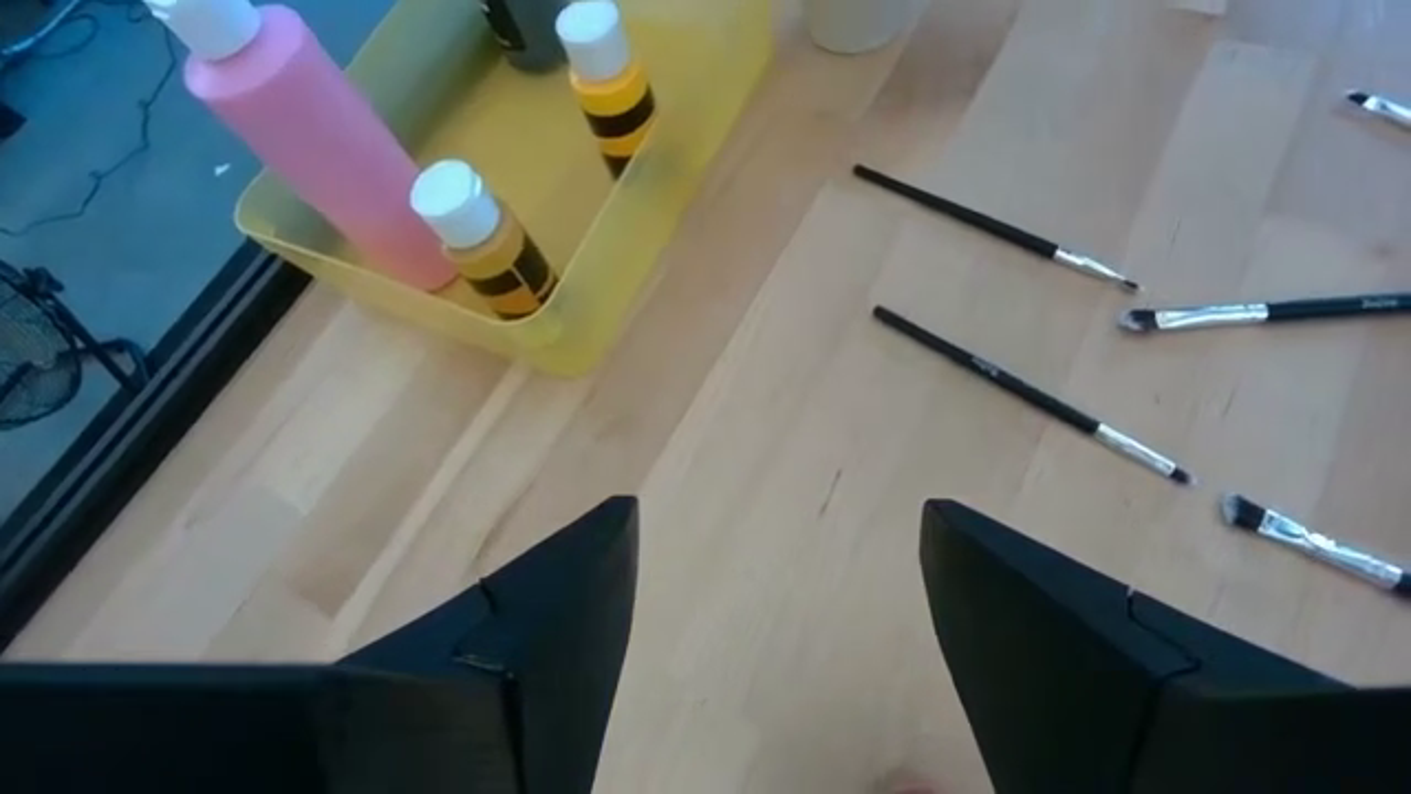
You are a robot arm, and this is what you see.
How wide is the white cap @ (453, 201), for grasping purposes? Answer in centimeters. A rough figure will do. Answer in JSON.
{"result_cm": 3}

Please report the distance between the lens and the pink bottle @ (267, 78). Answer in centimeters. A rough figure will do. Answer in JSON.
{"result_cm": 26}

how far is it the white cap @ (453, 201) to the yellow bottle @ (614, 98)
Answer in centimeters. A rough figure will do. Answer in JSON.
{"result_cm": 9}

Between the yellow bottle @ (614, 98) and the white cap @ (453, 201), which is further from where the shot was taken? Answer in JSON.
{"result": "yellow bottle"}

